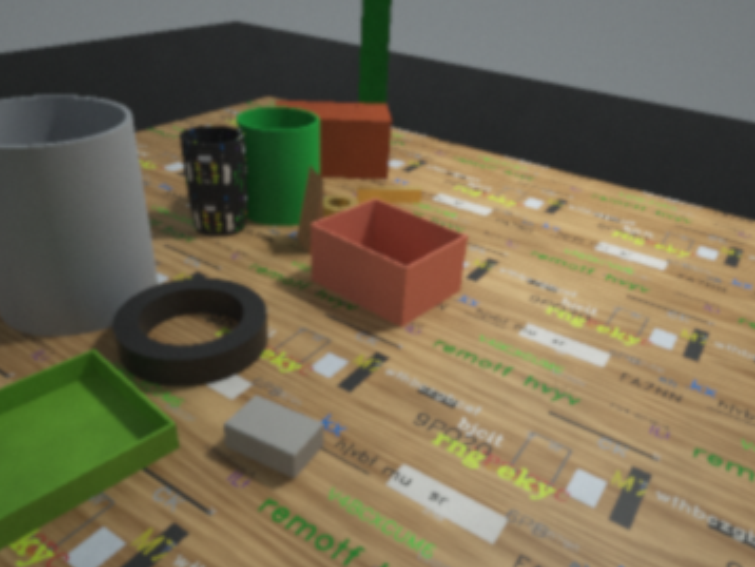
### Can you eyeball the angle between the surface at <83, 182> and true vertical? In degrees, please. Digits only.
0

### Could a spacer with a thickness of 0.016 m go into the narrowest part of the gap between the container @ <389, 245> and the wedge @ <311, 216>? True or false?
True.

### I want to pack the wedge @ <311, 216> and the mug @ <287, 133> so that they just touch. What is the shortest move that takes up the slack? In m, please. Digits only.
0.026

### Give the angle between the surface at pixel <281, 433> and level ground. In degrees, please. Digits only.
0

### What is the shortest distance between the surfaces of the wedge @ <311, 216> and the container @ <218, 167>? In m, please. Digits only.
0.056

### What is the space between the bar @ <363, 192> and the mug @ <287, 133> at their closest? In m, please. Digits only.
0.046

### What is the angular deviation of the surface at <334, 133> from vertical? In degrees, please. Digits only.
0

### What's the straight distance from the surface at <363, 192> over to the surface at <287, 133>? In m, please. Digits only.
0.133

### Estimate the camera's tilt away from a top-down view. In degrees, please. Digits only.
59

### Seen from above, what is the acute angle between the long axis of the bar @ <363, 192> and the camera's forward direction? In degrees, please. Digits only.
81

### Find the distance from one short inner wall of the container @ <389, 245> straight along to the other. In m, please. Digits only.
0.103

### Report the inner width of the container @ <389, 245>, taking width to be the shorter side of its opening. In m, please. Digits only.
0.080

